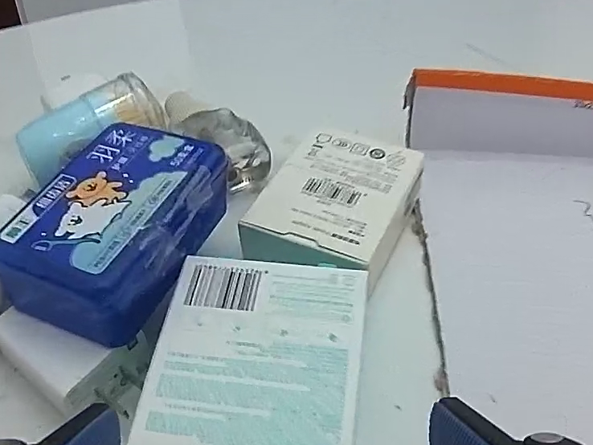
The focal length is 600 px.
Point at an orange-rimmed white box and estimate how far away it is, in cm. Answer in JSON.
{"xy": [584, 93], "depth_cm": 27.6}
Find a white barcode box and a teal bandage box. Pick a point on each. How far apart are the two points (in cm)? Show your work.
White barcode box: pixel (335, 202), depth ≈ 24.8 cm
Teal bandage box: pixel (247, 395), depth ≈ 18.5 cm
Offset in the image plane ≈ 7.5 cm
Depth offset = 24.8 − 18.5 = 6.3 cm
Total distance = √(offset in the image plane² + depth offset²) = √(7.5² + 6.3²) = 9.8 cm
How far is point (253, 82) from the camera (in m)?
0.364
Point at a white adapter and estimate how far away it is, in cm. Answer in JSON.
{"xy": [62, 355], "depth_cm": 20.2}
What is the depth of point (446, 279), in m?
0.249
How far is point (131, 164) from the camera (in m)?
0.226
